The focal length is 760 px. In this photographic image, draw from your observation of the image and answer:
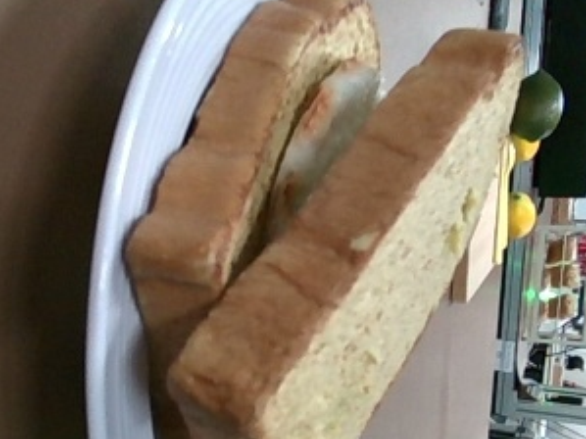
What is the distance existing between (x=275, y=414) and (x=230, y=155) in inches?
2.22

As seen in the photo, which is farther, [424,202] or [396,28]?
[396,28]

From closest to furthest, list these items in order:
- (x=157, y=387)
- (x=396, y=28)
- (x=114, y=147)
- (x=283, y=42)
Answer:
(x=114, y=147), (x=157, y=387), (x=283, y=42), (x=396, y=28)

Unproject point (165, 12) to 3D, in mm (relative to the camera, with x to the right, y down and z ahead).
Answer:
(-25, -40, 154)

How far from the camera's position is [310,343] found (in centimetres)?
14.2

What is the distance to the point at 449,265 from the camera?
9.62 inches

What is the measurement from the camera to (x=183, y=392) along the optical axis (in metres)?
0.136

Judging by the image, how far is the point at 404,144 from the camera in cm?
17.2

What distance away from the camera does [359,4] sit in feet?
0.740

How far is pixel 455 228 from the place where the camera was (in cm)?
22.3

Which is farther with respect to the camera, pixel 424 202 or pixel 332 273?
pixel 424 202

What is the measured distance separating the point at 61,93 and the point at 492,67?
0.336 feet

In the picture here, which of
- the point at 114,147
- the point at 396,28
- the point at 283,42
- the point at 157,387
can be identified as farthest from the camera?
the point at 396,28

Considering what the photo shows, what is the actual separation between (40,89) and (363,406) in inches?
4.72

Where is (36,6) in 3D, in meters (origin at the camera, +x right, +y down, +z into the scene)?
(-0.056, -0.046, 0.170)

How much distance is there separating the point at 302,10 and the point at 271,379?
10.6 cm

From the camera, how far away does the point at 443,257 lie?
22.8cm

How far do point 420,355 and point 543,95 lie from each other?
49.7 centimetres

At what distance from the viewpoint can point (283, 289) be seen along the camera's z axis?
146mm

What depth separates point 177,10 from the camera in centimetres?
15.8

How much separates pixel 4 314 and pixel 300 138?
81 mm

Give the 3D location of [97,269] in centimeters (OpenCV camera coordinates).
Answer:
(-3.5, 0.9, 13.4)

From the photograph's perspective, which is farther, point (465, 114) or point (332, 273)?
point (465, 114)
